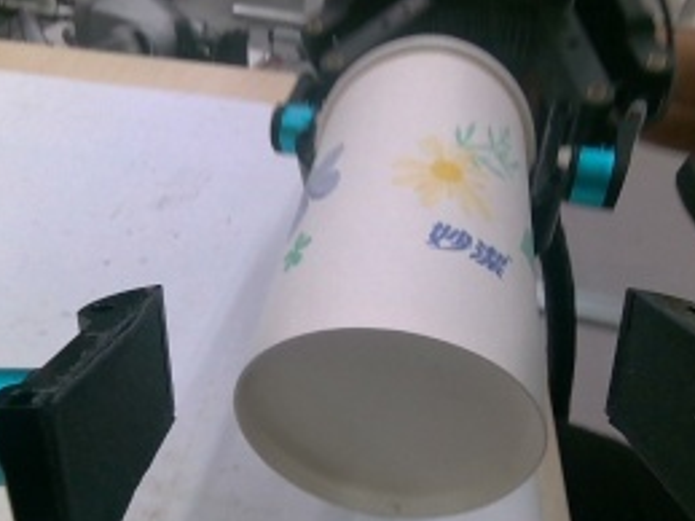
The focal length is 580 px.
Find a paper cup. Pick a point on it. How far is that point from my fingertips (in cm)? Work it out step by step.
Where the fingertips would meet: pixel (392, 346), depth: about 11.2 cm
Paper cup: pixel (390, 388), depth: about 10.3 cm
Forward = object depth - fingertip depth = 10.3 - 11.2 = -0.9 cm
Right of the fingertips: about -0.1 cm
Down from the fingertips: about 0.7 cm
Straight-line distance = sqrt(forward^2 + right^2 + down^2) = sqrt((-0.9)^2 + (-0.1)^2 + 0.7^2) = 1.1 cm
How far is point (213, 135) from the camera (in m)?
0.436
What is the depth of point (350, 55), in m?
0.181
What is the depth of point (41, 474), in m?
0.068
